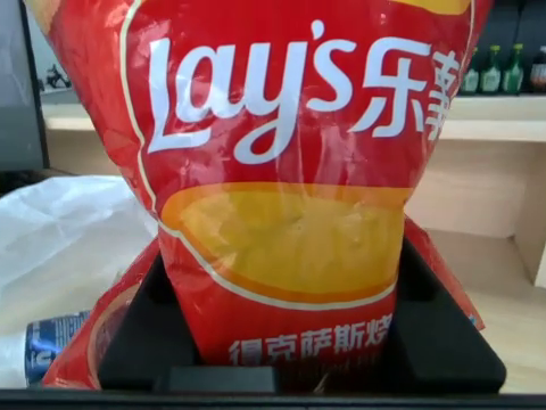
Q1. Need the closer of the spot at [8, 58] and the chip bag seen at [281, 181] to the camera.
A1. The chip bag seen at [281, 181].

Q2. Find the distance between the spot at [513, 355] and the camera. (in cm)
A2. 31.5 centimeters.

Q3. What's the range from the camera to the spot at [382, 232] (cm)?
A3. 6.6 centimeters.

